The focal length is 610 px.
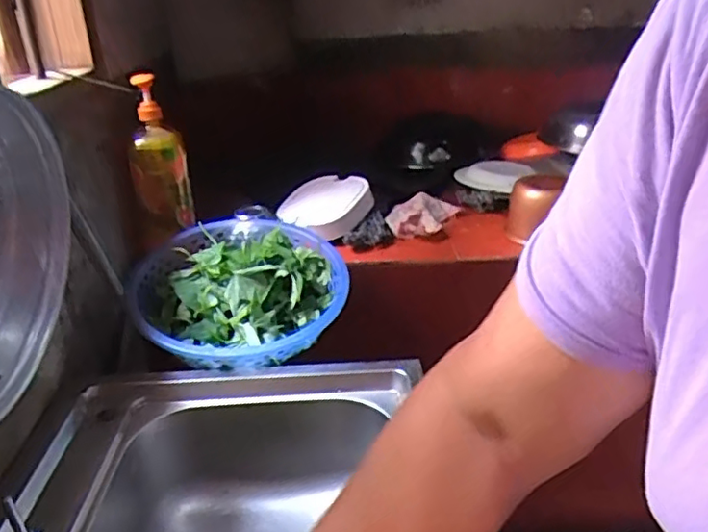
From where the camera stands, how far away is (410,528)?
0.331m

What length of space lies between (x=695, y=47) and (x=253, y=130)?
56.27 inches

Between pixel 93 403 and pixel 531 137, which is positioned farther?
pixel 531 137

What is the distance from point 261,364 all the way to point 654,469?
58.9cm

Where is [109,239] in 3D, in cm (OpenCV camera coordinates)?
(-37.1, -4.1, 92.7)

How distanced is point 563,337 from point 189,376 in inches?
23.10

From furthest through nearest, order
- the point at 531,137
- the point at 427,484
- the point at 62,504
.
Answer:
the point at 531,137 → the point at 62,504 → the point at 427,484

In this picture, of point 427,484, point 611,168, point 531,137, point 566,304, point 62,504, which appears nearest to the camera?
point 611,168

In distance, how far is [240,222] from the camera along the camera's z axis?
3.265 ft

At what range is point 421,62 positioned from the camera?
163.3 centimetres

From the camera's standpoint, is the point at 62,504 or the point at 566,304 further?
the point at 62,504

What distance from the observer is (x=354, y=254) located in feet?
3.414

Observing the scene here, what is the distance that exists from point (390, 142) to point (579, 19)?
0.607 metres

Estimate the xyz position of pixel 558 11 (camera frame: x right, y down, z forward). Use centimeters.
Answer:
(59.3, -73.9, 174.0)

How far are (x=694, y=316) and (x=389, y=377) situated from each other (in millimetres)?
567

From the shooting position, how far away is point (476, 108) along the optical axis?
1810mm

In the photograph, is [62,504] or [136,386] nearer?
[62,504]

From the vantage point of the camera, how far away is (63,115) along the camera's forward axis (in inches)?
31.05

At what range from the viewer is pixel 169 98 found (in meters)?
1.241

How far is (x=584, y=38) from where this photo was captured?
1625mm

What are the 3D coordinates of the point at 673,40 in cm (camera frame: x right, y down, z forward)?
(12.5, -8.8, 23.3)

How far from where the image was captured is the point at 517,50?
1776mm

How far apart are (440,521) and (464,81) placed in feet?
5.222
